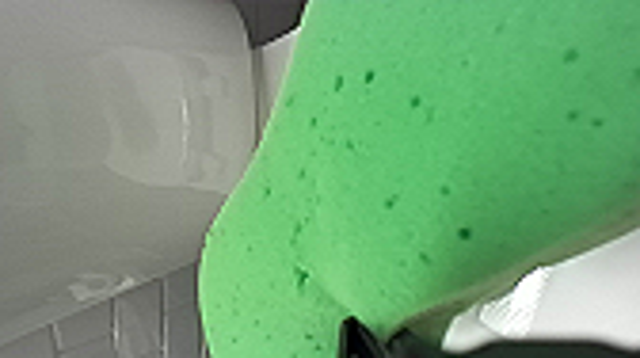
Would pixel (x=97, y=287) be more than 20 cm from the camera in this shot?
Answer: yes
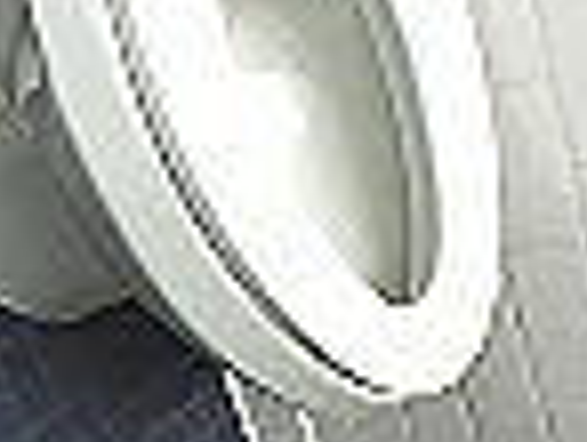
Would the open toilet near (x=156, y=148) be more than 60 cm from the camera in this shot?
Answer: no
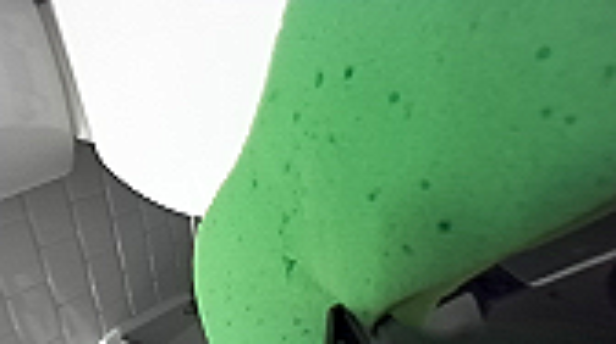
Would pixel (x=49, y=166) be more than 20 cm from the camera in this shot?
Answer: yes
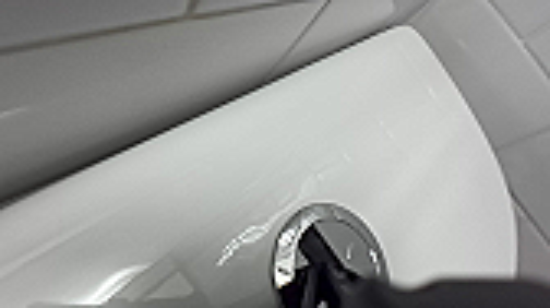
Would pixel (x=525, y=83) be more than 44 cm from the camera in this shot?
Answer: no
